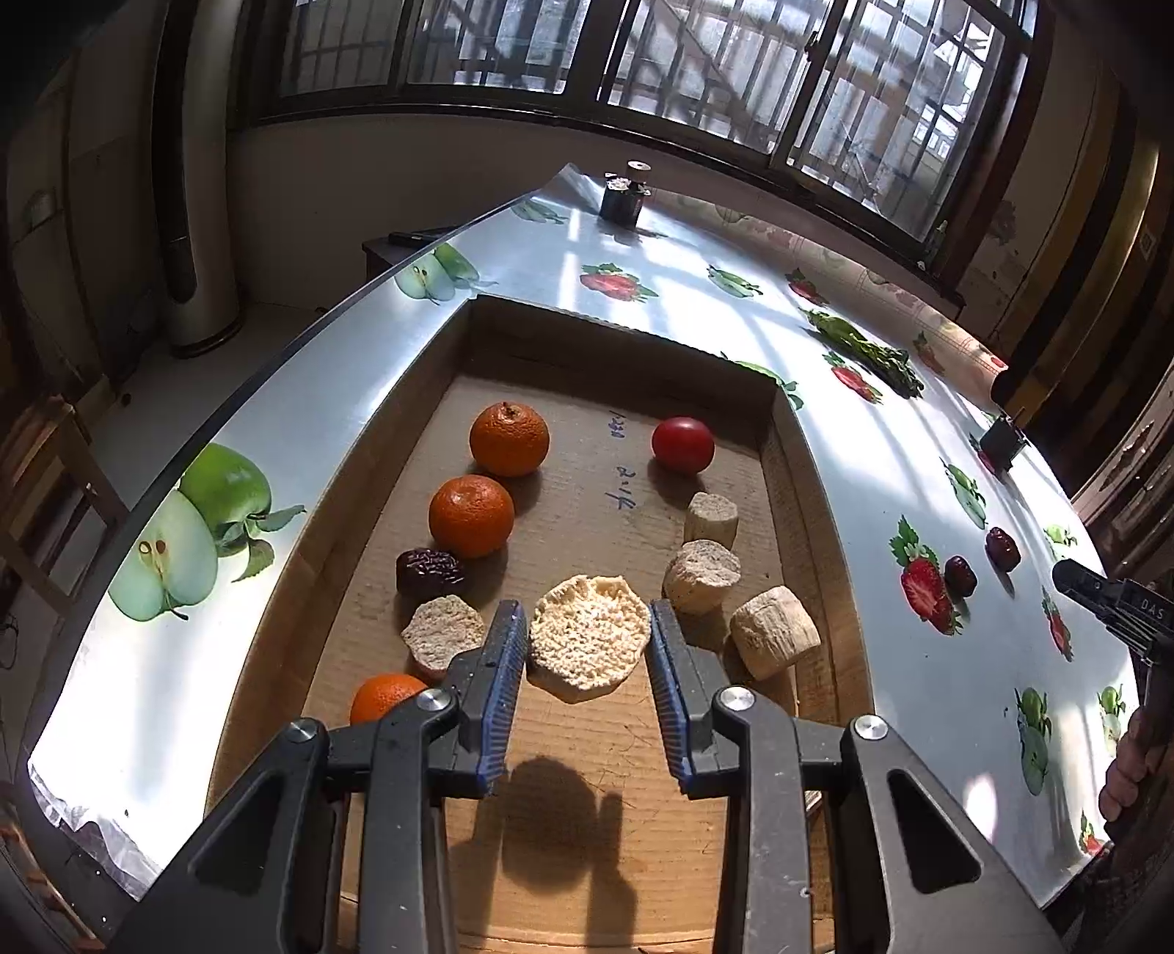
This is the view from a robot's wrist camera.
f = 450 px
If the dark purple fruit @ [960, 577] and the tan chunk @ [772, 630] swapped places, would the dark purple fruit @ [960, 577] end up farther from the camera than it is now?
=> no
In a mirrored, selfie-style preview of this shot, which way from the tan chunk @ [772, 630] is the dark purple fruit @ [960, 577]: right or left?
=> left
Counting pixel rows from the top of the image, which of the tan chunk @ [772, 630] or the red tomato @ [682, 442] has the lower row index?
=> the red tomato
